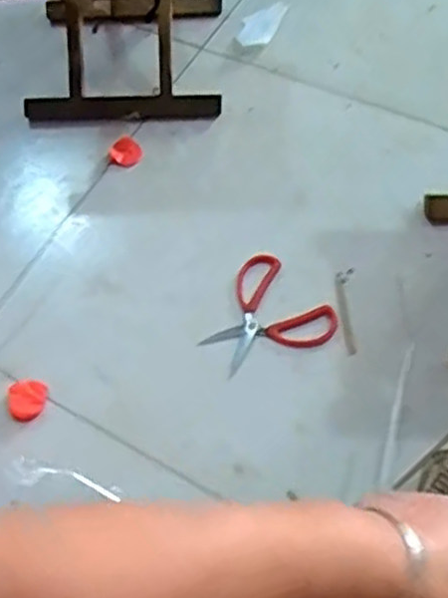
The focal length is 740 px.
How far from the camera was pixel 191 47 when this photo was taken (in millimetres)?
1209

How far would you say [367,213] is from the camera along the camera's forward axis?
1.016 meters

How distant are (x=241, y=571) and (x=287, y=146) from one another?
83.2 centimetres

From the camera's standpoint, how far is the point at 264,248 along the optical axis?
985 mm

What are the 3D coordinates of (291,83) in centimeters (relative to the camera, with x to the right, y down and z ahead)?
(10.7, -34.2, 116.1)

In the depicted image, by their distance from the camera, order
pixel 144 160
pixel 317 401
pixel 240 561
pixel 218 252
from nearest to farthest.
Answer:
pixel 240 561 → pixel 317 401 → pixel 218 252 → pixel 144 160

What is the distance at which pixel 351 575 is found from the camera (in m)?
0.365

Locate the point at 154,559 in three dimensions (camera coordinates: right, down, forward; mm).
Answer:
(-30, 110, 324)

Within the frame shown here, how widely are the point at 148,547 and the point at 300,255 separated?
694 millimetres

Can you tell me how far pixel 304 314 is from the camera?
937mm

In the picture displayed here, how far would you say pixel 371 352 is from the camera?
2.990 ft

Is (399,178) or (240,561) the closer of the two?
(240,561)

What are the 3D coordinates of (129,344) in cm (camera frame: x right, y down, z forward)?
(-11.7, 5.6, 92.4)

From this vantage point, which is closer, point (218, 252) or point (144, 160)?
point (218, 252)

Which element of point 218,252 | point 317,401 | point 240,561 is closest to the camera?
point 240,561

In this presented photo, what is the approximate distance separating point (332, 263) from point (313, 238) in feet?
0.154

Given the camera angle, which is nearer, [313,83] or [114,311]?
[114,311]

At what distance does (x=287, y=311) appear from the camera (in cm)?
93.8

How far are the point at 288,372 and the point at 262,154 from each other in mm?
343

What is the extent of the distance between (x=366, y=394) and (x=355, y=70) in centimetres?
55.6

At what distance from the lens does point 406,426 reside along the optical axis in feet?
2.829

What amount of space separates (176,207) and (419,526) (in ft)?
2.241

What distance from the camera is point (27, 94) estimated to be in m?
1.103
